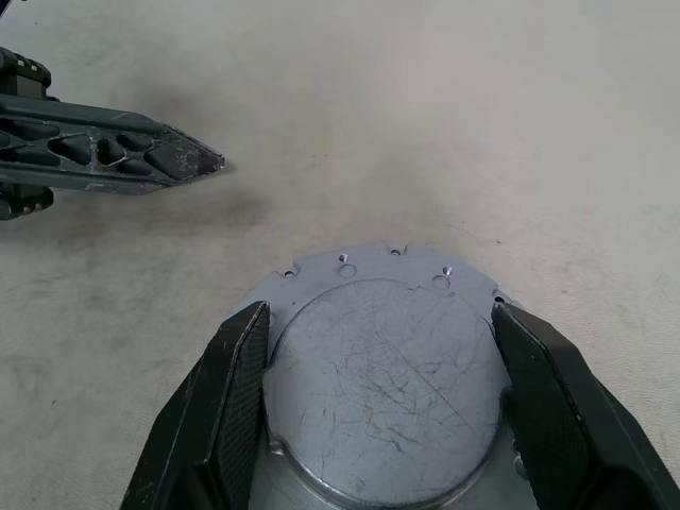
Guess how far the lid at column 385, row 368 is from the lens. 0.096 m
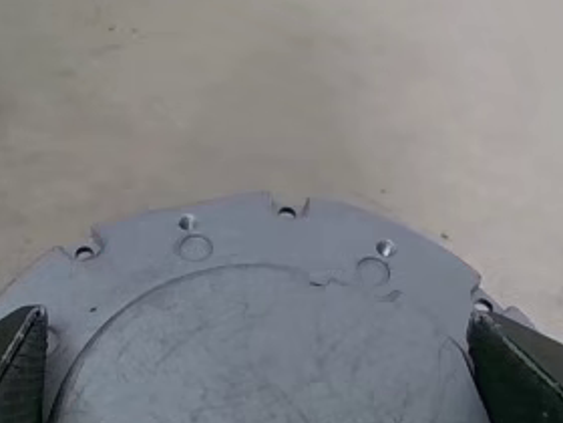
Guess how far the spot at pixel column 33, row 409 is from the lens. 0.093 m
